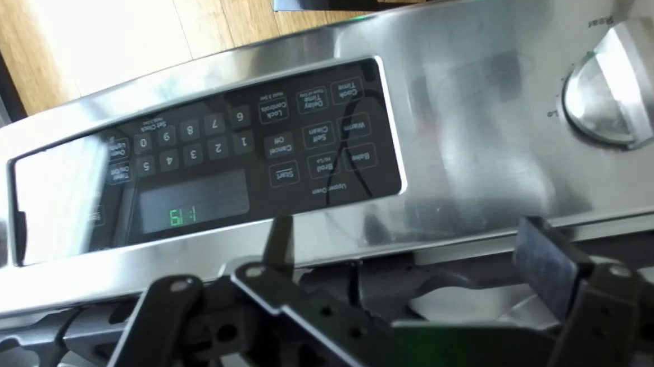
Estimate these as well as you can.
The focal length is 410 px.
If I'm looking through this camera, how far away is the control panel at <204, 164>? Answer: Around 27.7 cm.
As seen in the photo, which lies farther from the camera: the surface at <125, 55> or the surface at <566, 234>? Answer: Farther: the surface at <125, 55>
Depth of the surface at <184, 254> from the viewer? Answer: About 27.6 cm from the camera.
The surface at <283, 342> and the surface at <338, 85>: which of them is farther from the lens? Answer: The surface at <338, 85>, I'd say.
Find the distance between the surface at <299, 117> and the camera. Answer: Looks like 26.2 cm.
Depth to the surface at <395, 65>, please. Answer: 24.9 cm, roughly.
